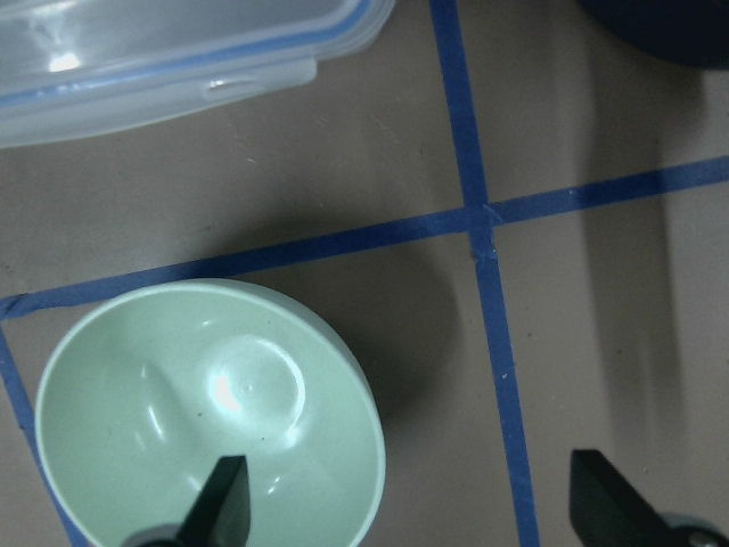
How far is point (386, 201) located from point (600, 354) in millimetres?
114

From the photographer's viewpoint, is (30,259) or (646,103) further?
(30,259)

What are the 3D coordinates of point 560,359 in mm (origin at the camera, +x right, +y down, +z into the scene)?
(85, 38, 232)

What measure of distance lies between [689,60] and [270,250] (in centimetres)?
17.8

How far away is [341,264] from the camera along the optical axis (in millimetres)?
230

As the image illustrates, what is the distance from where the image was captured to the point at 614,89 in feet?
0.662

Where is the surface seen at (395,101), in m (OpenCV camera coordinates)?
(0.011, -0.068, 0.211)

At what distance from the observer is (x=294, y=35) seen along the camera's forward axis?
13.7cm

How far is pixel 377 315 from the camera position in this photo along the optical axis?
0.769 ft

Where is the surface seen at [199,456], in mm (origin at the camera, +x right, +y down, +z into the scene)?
(-80, 88, 254)

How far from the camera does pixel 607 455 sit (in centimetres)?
24.2

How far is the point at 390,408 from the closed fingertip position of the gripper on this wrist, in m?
0.087

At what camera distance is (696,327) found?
8.78 inches

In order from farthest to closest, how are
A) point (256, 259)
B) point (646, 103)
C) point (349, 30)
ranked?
point (256, 259) > point (646, 103) > point (349, 30)

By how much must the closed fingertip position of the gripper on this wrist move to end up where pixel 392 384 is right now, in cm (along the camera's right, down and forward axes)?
(0.0, -0.7, 8.3)

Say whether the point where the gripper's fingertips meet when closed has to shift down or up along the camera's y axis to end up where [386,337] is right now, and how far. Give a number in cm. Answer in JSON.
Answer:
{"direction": "up", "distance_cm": 2.9}

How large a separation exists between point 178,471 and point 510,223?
0.619 feet

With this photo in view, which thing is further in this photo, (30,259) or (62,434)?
(30,259)

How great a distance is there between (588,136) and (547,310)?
73 millimetres

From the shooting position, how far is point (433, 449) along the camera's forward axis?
25.0 centimetres

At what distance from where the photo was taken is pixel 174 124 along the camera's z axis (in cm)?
22.1

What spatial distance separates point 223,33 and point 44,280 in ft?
0.460

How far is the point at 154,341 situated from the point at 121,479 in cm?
6.2

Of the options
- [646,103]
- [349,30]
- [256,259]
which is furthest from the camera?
[256,259]

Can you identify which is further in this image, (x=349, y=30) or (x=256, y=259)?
(x=256, y=259)

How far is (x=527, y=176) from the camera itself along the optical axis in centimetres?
21.3

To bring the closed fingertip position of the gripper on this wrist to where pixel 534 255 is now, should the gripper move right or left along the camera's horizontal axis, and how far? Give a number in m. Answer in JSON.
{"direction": "right", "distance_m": 0.058}
